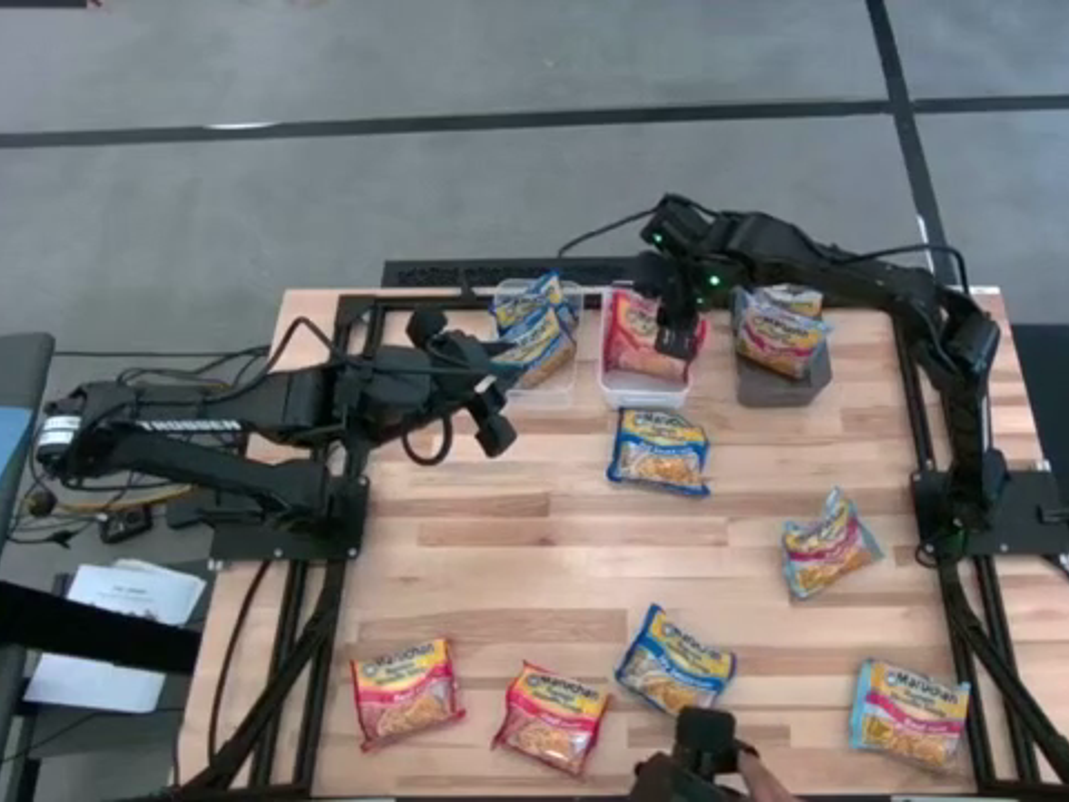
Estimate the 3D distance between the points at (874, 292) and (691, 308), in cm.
26.8
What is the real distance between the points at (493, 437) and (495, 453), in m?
0.025
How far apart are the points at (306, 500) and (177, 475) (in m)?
0.147
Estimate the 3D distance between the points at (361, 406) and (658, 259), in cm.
41.9
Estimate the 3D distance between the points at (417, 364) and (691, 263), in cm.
38.8
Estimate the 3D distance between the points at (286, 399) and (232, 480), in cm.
22.6
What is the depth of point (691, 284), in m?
0.891
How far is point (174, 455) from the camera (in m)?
0.787
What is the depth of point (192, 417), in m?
0.672
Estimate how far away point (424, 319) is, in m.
0.778
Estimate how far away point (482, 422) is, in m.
0.771
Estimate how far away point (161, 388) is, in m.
0.681
